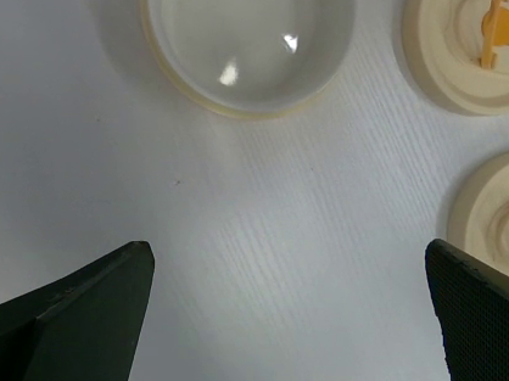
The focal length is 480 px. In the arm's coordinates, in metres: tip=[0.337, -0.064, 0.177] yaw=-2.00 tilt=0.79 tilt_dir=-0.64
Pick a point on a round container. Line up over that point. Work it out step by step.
Round container: pixel (249, 3)
Where the gripper would land: (236, 198)
Error right in the picture ≈ 0.008 m
Error up in the picture ≈ 0.117 m
Picture right, in the arm's axes = (cos(yaw), sin(yaw)) = (cos(-2.00), sin(-2.00)) = (-0.416, -0.909)
Picture up, in the arm's axes = (-sin(yaw), cos(yaw)) = (0.909, -0.416)
Move = error right × picture right + error up × picture up = 0.008 × (-0.416, -0.909) + 0.117 × (0.909, -0.416) = (0.103, -0.056) m
New position = tip + move = (0.337, -0.064) + (0.103, -0.056) = (0.440, -0.120) m
Length of the move = √(0.103² + (-0.056)²) = 0.117 m
Lined up before moving (within 0.02 m)? 0.117 ≥ 0.02, so no
